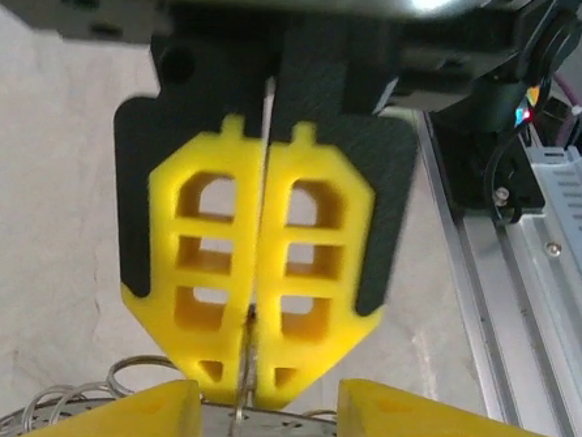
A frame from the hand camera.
Does the gap between the lens and point (333,50) exceed 10 centimetres?
No.
At what distance from the camera does point (543,275) appear? Round it. Say it as you would aloud.
Thirty-six centimetres.
Distance of point (122,201) from the lens? Round it. Say it as you would aloud.
Nine centimetres.
which is nearer, point (72,202) or point (397,140)
Point (397,140).
